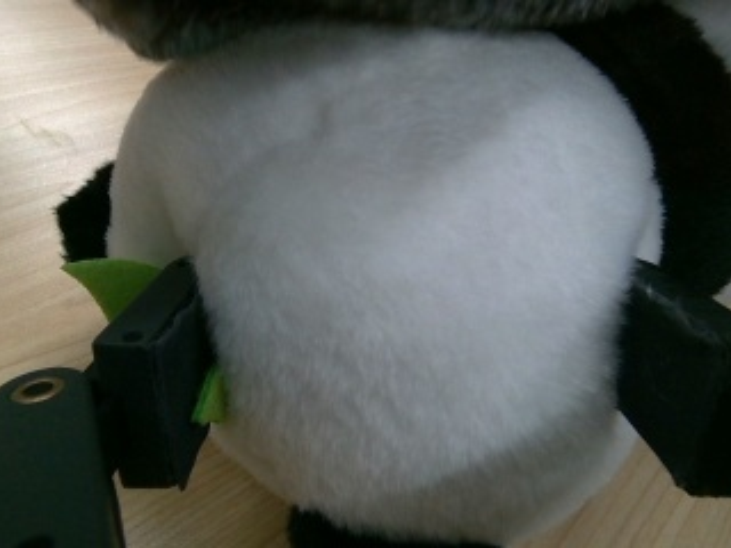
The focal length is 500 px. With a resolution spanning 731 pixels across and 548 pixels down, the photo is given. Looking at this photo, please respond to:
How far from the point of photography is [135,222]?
11.8cm

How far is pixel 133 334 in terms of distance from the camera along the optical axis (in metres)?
0.067

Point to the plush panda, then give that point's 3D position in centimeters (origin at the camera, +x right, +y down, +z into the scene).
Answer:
(410, 275), at (0.7, 0.0, 8.1)

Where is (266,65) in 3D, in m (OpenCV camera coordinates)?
(-0.020, -0.041, 0.097)

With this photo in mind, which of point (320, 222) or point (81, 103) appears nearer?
point (320, 222)

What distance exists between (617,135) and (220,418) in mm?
90

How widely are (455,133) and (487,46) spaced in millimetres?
21

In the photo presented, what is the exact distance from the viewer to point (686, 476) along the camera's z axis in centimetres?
7.0

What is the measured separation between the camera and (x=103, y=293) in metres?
0.098

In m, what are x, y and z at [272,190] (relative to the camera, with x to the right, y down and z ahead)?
(-0.017, -0.015, 0.090)

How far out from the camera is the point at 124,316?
2.83 inches

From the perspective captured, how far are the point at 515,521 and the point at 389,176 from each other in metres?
0.066

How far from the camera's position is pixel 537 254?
0.279ft

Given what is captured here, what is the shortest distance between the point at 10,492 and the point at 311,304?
0.152 ft

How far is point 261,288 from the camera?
0.283ft

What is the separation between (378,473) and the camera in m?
0.084
